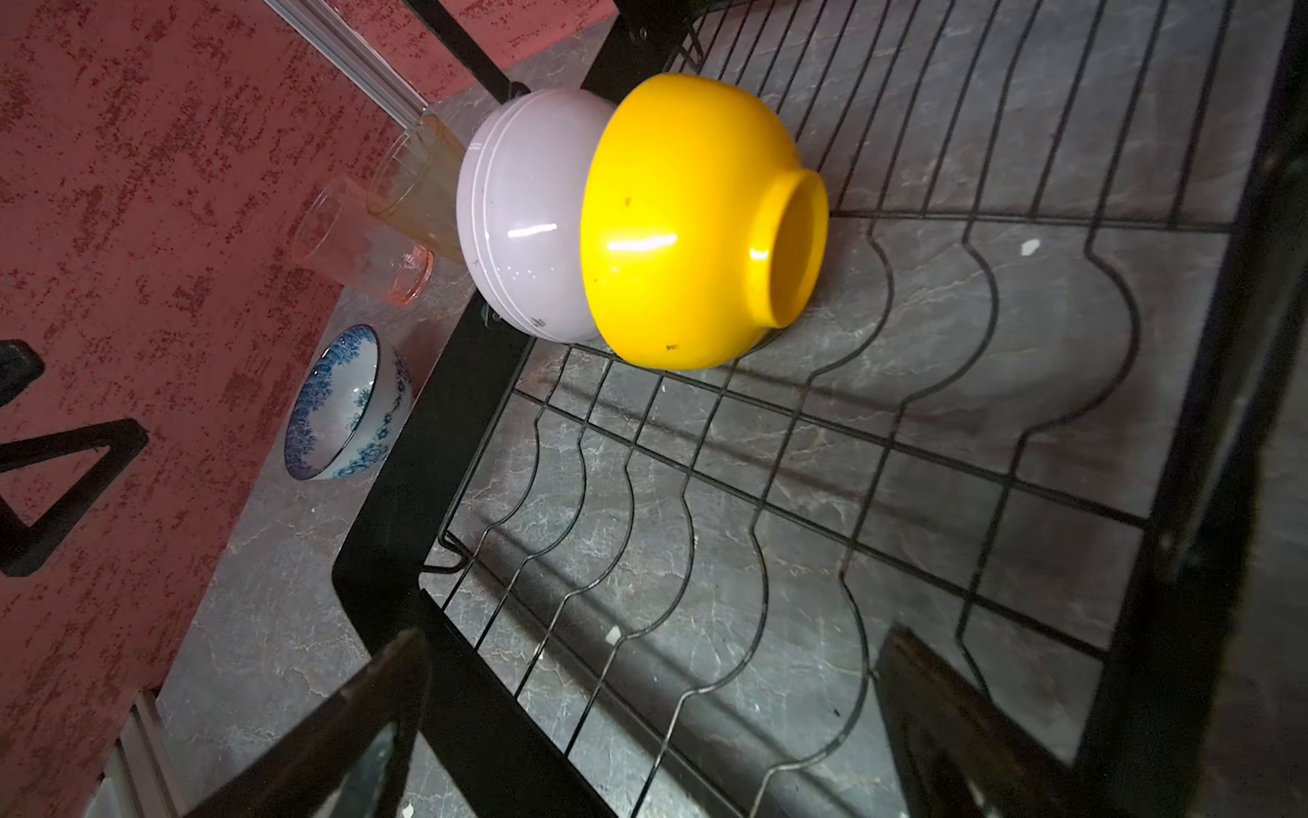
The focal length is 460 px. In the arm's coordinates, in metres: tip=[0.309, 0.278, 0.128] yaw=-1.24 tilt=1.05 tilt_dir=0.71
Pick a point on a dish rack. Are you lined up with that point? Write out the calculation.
Dish rack: at (960, 461)
Where the gripper would land if lowered vertically: (798, 651)
Error right in the picture ≈ 0.070 m
Error up in the picture ≈ 0.057 m
Picture right, in the arm's axes = (cos(yaw), sin(yaw)) = (cos(-1.24), sin(-1.24)) = (0.325, -0.946)
Picture up, in the arm's axes = (-sin(yaw), cos(yaw)) = (0.946, 0.325)
Move = error right * picture right + error up * picture up = 0.070 * (0.325, -0.946) + 0.057 * (0.946, 0.325) = (0.077, -0.048) m
Goal = tip + move = (0.309, 0.278) + (0.077, -0.048) = (0.386, 0.230) m
Length of the move = sqrt(0.077^2 + (-0.048)^2) = 0.091 m
Lined up (within 0.02 m)? 0.091 >= 0.02, so no
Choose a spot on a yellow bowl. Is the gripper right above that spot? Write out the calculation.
Yellow bowl: at (706, 206)
Where the gripper would land if lowered vertically: (798, 651)
Error right in the picture ≈ 0.020 m (as if seen from straight overhead; perspective puts the point's pixel left of the landing spot)
Error up in the picture ≈ 0.119 m
Picture right, in the arm's axes = (cos(yaw), sin(yaw)) = (cos(-1.24), sin(-1.24)) = (0.325, -0.946)
Picture up, in the arm's axes = (-sin(yaw), cos(yaw)) = (0.946, 0.325)
Move = error right * picture right + error up * picture up = 0.020 * (0.325, -0.946) + 0.119 * (0.946, 0.325) = (0.119, 0.020) m
Goal = tip + move = (0.309, 0.278) + (0.119, 0.020) = (0.428, 0.298) m
Length of the move = sqrt(0.119^2 + 0.020^2) = 0.121 m
Lined up (within 0.02 m)? 0.121 >= 0.02, so no
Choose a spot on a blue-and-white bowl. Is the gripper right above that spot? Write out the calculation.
Blue-and-white bowl: at (365, 413)
Where the gripper would land if lowered vertically: (798, 651)
Error right in the picture ≈ -0.260 m
Error up in the picture ≈ 0.140 m
Picture right, in the arm's axes = (cos(yaw), sin(yaw)) = (cos(-1.24), sin(-1.24)) = (0.325, -0.946)
Picture up, in the arm's axes = (-sin(yaw), cos(yaw)) = (0.946, 0.325)
Move = error right * picture right + error up * picture up = -0.260 * (0.325, -0.946) + 0.140 * (0.946, 0.325) = (0.048, 0.291) m
Goal = tip + move = (0.309, 0.278) + (0.048, 0.291) = (0.357, 0.569) m
Length of the move = sqrt(0.048^2 + 0.291^2) = 0.295 m
Lined up (within 0.02 m)? 0.295 >= 0.02, so no
